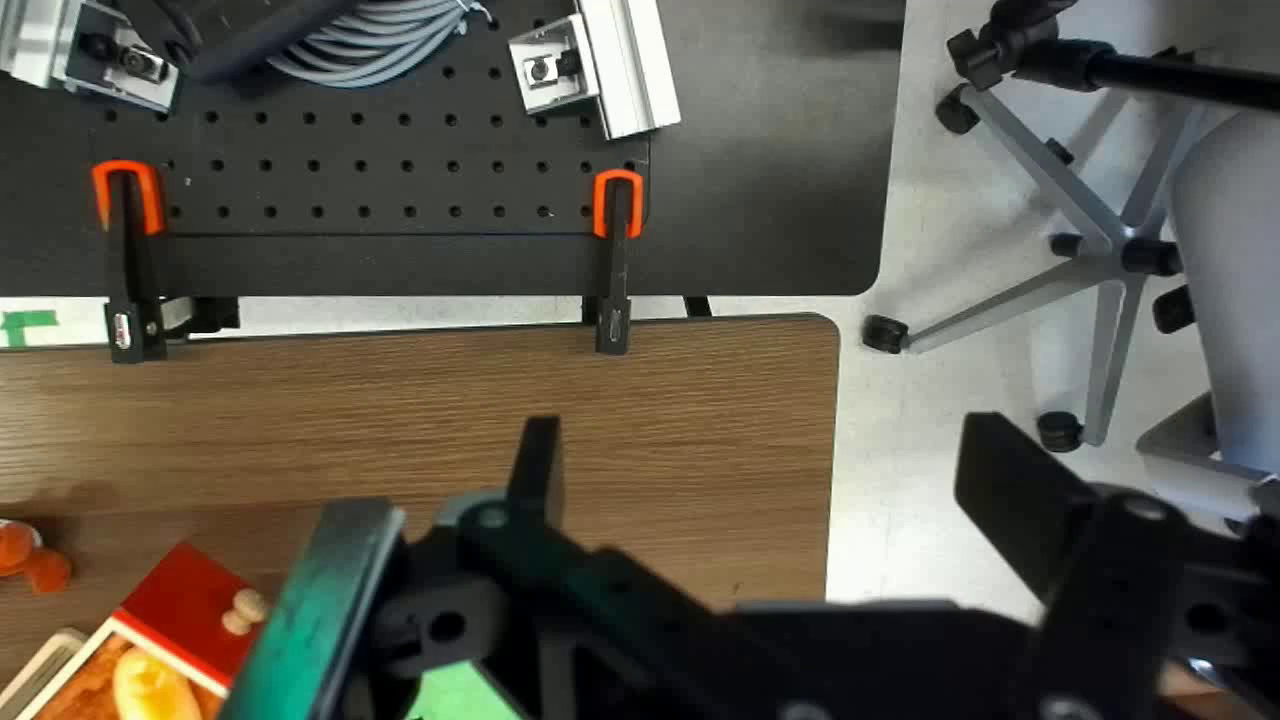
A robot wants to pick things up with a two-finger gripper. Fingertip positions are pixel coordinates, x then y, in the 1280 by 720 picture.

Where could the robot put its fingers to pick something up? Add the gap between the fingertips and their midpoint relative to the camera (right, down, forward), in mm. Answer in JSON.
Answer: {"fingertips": [[84, 236], [195, 296]], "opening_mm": 63, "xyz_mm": [-277, -53, 407]}

